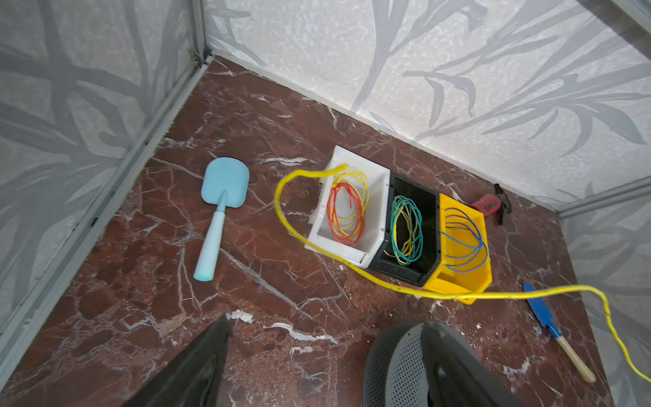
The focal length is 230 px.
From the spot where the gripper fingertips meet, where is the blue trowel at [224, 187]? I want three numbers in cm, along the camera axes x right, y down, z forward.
(-17.1, -7.5, 29.9)
